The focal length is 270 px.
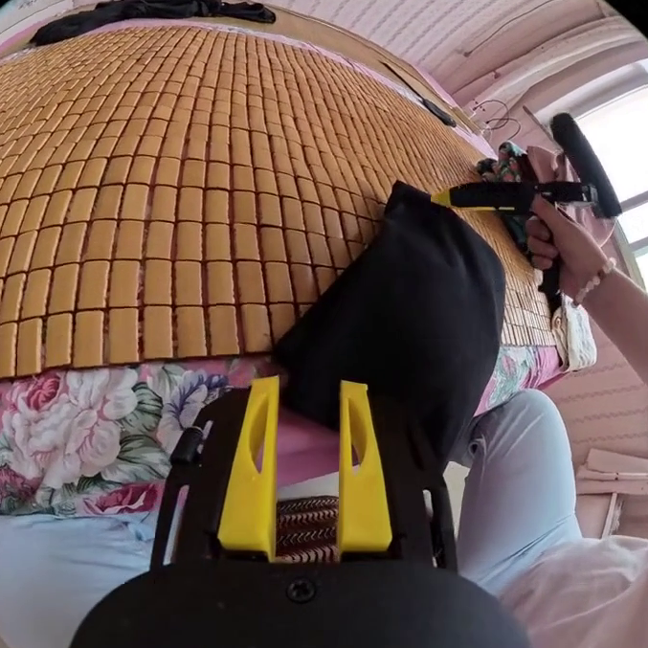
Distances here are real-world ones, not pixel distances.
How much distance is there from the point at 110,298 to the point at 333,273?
0.200m

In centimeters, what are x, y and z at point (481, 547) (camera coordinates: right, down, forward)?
(21.0, 27.0, 22.6)

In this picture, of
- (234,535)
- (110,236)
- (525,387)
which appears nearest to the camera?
(234,535)

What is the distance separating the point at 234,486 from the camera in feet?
0.209

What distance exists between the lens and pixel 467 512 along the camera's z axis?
0.978 feet

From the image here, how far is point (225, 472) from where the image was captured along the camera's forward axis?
6.8 cm

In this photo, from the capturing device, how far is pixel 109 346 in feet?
0.494

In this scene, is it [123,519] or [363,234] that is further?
[363,234]

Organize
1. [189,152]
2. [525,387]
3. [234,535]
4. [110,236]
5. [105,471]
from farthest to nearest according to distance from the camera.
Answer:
[525,387] > [189,152] > [110,236] > [105,471] > [234,535]

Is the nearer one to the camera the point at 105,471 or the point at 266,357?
the point at 105,471

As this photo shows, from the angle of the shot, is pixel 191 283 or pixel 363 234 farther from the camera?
pixel 363 234

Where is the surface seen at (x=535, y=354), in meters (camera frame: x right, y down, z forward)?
(0.486, 0.046, 0.506)

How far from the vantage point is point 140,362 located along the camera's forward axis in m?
0.160

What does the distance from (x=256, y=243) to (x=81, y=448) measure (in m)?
0.215

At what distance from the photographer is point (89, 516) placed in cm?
12.0

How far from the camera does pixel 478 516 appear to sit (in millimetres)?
275

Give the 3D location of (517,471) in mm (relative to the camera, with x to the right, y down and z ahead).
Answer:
(291, 199, 294)

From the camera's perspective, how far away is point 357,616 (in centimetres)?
3.0

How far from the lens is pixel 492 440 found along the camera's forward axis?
0.381m

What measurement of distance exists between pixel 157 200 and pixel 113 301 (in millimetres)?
104

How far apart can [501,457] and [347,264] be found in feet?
1.220

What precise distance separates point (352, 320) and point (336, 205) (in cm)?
17.3

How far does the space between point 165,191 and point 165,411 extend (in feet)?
0.643
